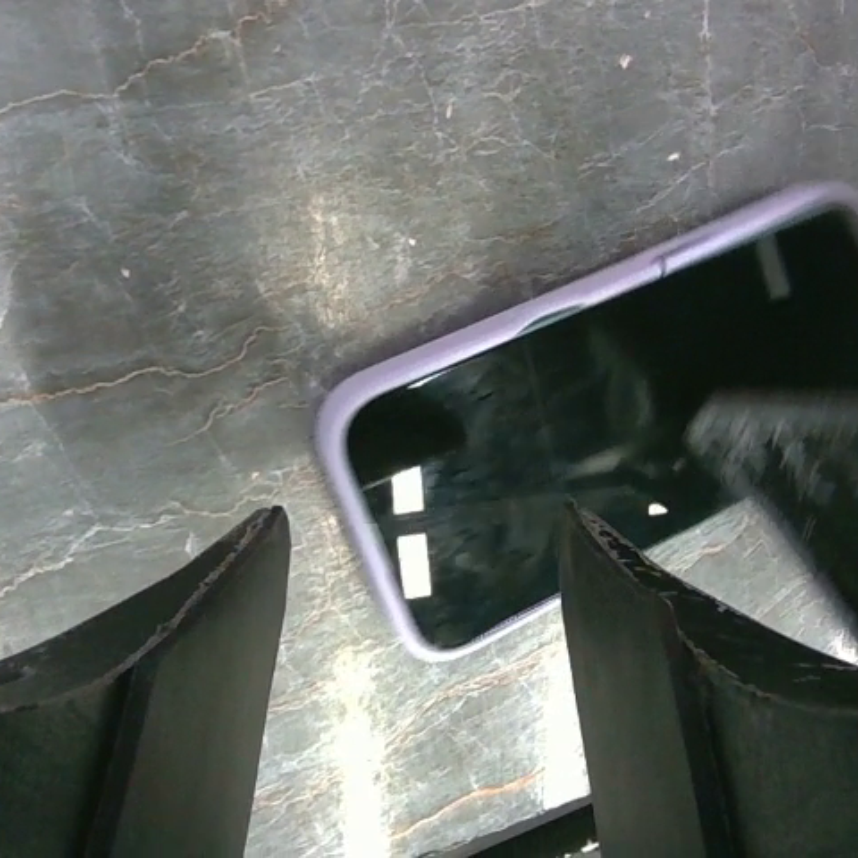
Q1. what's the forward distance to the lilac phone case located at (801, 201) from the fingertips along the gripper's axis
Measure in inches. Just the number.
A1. 3.8

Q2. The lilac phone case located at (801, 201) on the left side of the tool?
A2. No

